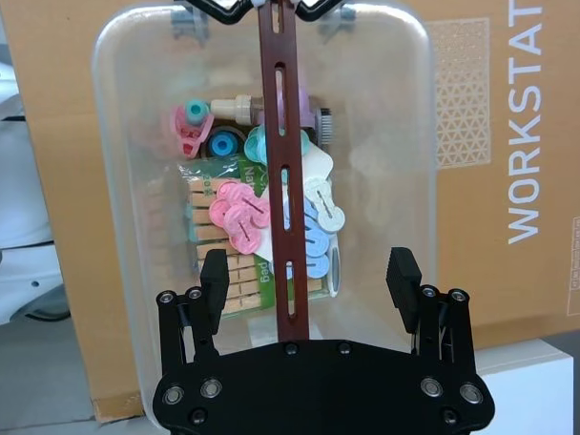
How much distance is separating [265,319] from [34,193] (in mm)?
349

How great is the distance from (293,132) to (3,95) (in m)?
0.437

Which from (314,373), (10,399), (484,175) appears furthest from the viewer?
(10,399)

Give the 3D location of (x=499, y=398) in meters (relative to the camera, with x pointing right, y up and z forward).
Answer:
(0.237, -0.204, 0.421)

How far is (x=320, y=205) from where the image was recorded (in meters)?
0.337

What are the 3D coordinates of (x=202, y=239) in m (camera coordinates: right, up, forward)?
(-0.078, -0.020, 0.334)

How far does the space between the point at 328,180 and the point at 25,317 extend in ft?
2.820

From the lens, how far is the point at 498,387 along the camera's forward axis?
0.420 metres

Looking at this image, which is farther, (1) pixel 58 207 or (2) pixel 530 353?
(2) pixel 530 353

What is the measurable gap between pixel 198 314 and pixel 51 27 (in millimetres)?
329

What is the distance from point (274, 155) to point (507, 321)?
0.405 meters

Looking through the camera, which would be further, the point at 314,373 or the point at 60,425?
the point at 60,425

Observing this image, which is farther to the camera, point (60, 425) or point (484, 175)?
point (60, 425)

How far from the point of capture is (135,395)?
0.386 meters

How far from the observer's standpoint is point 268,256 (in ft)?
1.117

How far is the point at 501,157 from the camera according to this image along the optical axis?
1.356ft

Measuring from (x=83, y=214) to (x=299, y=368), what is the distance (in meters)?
0.320

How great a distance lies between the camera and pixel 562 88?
41.2 cm

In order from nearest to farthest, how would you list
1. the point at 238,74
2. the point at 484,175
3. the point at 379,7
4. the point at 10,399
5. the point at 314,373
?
the point at 314,373
the point at 379,7
the point at 238,74
the point at 484,175
the point at 10,399

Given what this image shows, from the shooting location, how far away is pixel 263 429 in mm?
98

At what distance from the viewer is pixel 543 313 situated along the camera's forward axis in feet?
1.494

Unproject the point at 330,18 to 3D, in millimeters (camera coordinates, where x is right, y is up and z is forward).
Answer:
(23, 113, 214)

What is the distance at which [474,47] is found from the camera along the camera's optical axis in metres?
0.388
